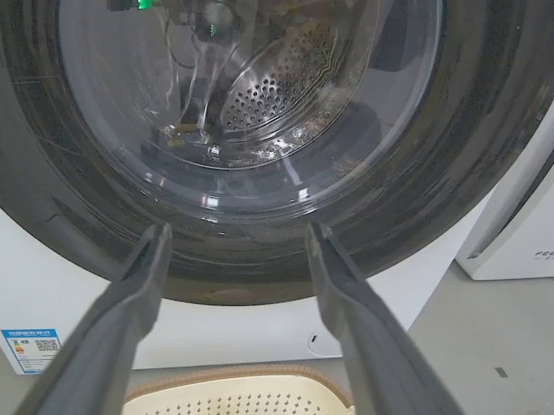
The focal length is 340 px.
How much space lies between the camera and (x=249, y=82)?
0.331 metres

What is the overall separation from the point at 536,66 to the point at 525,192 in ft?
1.716

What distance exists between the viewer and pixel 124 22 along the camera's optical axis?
26.6 cm

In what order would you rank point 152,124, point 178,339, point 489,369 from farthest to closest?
point 489,369
point 178,339
point 152,124

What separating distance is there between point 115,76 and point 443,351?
0.708m

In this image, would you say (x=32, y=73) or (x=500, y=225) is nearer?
(x=32, y=73)

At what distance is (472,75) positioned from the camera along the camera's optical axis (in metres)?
0.291

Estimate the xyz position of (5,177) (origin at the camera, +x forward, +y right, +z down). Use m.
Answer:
(0.256, -0.224, -0.025)

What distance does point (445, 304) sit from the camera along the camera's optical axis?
0.765m

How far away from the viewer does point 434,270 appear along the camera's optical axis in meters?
0.484

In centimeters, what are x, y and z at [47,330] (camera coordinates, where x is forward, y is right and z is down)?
(40.7, -29.8, 16.0)

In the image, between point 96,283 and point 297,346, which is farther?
point 297,346

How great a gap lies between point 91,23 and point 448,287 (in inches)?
33.02

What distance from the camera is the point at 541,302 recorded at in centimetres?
80.9

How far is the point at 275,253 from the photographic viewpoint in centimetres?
36.5

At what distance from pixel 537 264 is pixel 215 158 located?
2.704 ft

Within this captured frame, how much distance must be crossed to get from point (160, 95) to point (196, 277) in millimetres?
188

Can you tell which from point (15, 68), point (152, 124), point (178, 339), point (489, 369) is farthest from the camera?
point (489, 369)

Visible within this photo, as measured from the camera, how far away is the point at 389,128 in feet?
1.165

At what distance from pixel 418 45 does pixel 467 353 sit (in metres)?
0.603

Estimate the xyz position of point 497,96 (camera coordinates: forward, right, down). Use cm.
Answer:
(29.5, 18.2, -9.2)

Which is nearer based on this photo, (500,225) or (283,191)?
(283,191)

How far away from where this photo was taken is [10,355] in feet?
1.400
